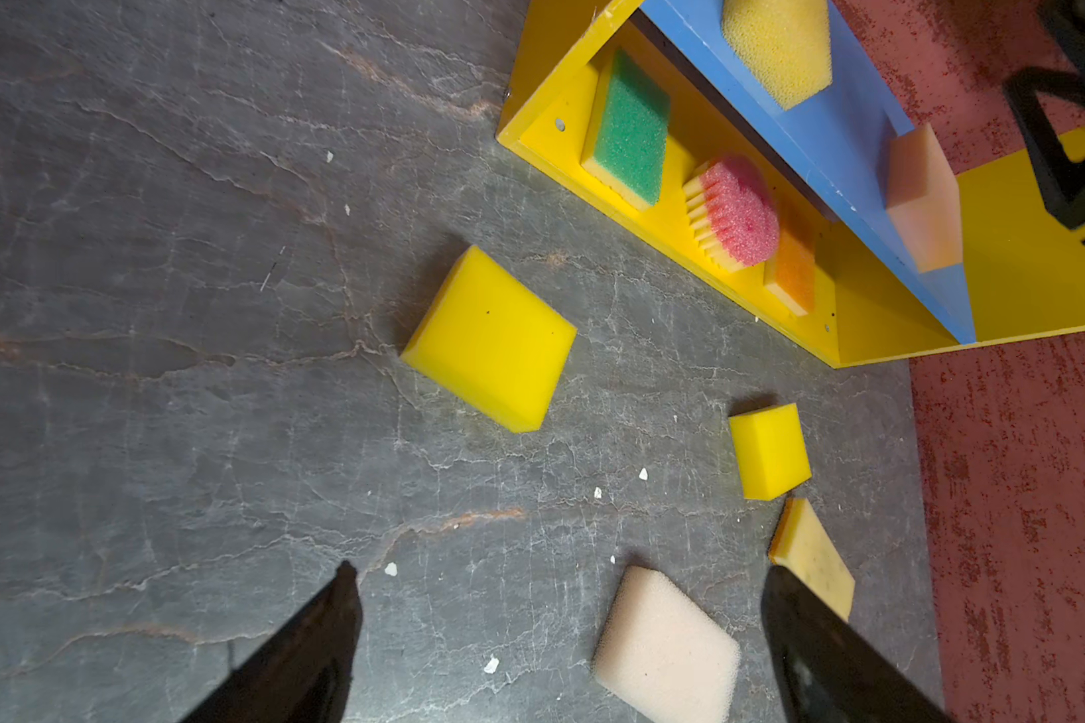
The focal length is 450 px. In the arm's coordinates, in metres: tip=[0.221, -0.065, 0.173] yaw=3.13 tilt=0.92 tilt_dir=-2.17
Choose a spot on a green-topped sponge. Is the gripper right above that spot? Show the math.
Green-topped sponge: pixel (626, 140)
Where the gripper would land: (357, 524)
Offset right in the picture ≈ 0.168 m
Offset up in the picture ≈ 0.264 m
Picture right, in the arm's axes = (cos(yaw), sin(yaw)) = (cos(3.13), sin(3.13)) = (-1.000, 0.012)
Picture up, in the arm's axes = (-sin(yaw), cos(yaw)) = (-0.012, -1.000)
Move = offset right · picture right + offset up · picture up = 0.168 · (-1.000, 0.012) + 0.264 · (-0.012, -1.000) = (-0.171, -0.262) m
Goal = tip + move = (0.221, -0.065) + (-0.171, -0.262) = (0.050, -0.327) m
Distance to move = √((-0.171)² + (-0.262)²) = 0.313 m
Lined up (within 0.02 m)? 0.313 ≥ 0.02, so no
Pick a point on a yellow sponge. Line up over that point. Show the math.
Yellow sponge: pixel (489, 345)
Where the gripper would land: (357, 524)
Offset right in the picture ≈ 0.054 m
Offset up in the picture ≈ 0.088 m
Picture right, in the arm's axes = (cos(yaw), sin(yaw)) = (cos(3.13), sin(3.13)) = (-1.000, 0.012)
Picture up, in the arm's axes = (-sin(yaw), cos(yaw)) = (-0.012, -1.000)
Move = offset right · picture right + offset up · picture up = 0.054 · (-1.000, 0.012) + 0.088 · (-0.012, -1.000) = (-0.055, -0.087) m
Goal = tip + move = (0.221, -0.065) + (-0.055, -0.087) = (0.166, -0.152) m
Distance to move = √((-0.055)² + (-0.087)²) = 0.103 m
Lined up before moving (within 0.02 m)? 0.103 ≥ 0.02, so no
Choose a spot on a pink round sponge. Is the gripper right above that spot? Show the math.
Pink round sponge: pixel (727, 194)
Where the gripper would land: (357, 524)
Offset right in the picture ≈ 0.276 m
Offset up in the picture ≈ 0.249 m
Picture right, in the arm's axes = (cos(yaw), sin(yaw)) = (cos(3.13), sin(3.13)) = (-1.000, 0.012)
Picture up, in the arm's axes = (-sin(yaw), cos(yaw)) = (-0.012, -1.000)
Move = offset right · picture right + offset up · picture up = 0.276 · (-1.000, 0.012) + 0.249 · (-0.012, -1.000) = (-0.279, -0.246) m
Goal = tip + move = (0.221, -0.065) + (-0.279, -0.246) = (-0.058, -0.311) m
Distance to move = √((-0.279)² + (-0.246)²) = 0.372 m
Lined up (within 0.02 m)? 0.372 ≥ 0.02, so no
